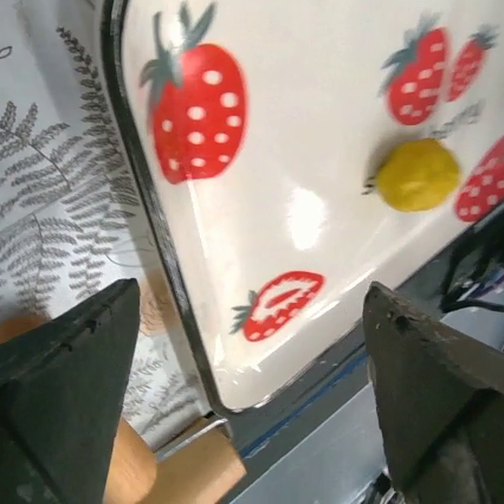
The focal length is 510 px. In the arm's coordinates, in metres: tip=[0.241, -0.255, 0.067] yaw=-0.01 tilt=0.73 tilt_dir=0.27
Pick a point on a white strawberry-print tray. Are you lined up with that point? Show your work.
White strawberry-print tray: pixel (316, 49)
Where the gripper would land if lowered straight down: (161, 215)
Error right in the image ≈ 0.079 m
Error up in the image ≈ 0.038 m
Image right, in the arm's axes = (cos(yaw), sin(yaw)) = (cos(-0.01), sin(-0.01)) = (1.000, -0.010)
Image up, in the arm's axes = (-sin(yaw), cos(yaw)) = (0.010, 1.000)
Move = error right × image right + error up × image up = 0.079 × (1.000, -0.010) + 0.038 × (0.010, 1.000) = (0.079, 0.037) m
New position = tip + move = (0.241, -0.255) + (0.079, 0.037) = (0.320, -0.218) m
Length of the move = √(0.079² + 0.037²) = 0.087 m
Lined up (within 0.02 m)? 0.087 ≥ 0.02, so no
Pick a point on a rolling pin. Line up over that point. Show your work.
Rolling pin: pixel (131, 462)
Where the gripper would land if lowered straight down: (161, 215)
Error right in the image ≈ -0.040 m
Error up in the image ≈ -0.099 m
Image right, in the arm's axes = (cos(yaw), sin(yaw)) = (cos(-0.01), sin(-0.01)) = (1.000, -0.010)
Image up, in the arm's axes = (-sin(yaw), cos(yaw)) = (0.010, 1.000)
Move = error right × image right + error up × image up = -0.040 × (1.000, -0.010) + (-0.099) × (0.010, 1.000) = (-0.041, -0.099) m
New position = tip + move = (0.241, -0.255) + (-0.041, -0.099) = (0.200, -0.354) m
Length of the move = √((-0.041)² + (-0.099)²) = 0.107 m
Lined up already (within 0.02 m)? 0.107 ≥ 0.02, so no
